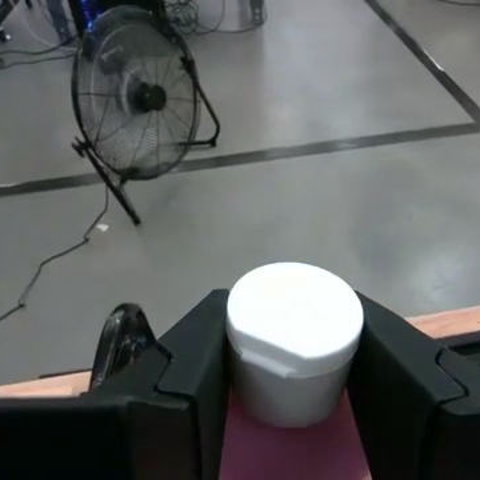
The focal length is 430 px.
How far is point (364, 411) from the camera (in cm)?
8.6
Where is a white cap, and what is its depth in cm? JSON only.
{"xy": [294, 324], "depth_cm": 8.4}
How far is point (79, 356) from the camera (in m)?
1.210
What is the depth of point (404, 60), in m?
2.248
